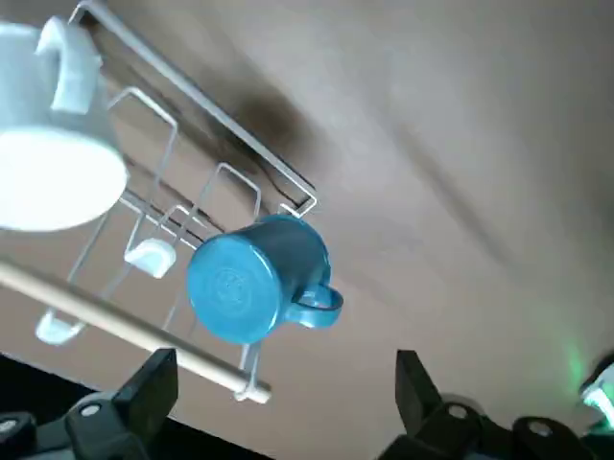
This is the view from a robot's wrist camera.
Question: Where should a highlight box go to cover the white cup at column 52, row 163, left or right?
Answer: left

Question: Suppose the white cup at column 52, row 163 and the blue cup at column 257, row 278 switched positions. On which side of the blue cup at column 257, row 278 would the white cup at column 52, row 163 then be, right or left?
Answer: right

